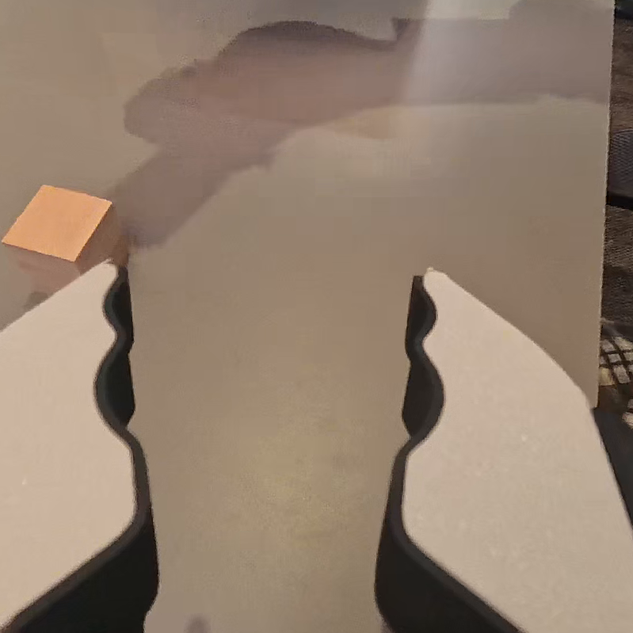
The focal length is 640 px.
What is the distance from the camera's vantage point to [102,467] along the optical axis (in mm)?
77

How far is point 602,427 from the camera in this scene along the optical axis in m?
0.090

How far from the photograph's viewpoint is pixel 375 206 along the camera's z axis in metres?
0.355

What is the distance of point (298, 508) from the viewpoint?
0.262m

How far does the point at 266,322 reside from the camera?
311 millimetres

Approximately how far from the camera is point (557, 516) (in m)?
0.076

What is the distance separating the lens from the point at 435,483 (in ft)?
0.259
